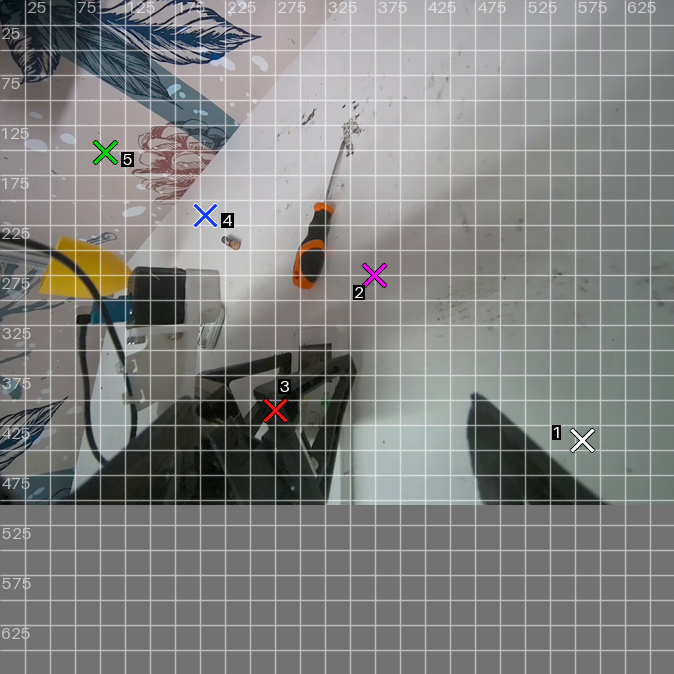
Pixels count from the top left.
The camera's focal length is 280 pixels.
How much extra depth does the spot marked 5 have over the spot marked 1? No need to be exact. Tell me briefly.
42 centimeters more distance.
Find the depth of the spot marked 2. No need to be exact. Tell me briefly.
Looks like 23 centimeters.
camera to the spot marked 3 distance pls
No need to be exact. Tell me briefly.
I'd say 14 centimeters.
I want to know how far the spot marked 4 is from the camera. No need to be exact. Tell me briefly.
Looks like 50 centimeters.
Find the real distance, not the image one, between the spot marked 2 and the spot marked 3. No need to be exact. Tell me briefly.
About 12 centimeters.
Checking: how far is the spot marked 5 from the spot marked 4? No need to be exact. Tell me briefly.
approx 26 centimeters
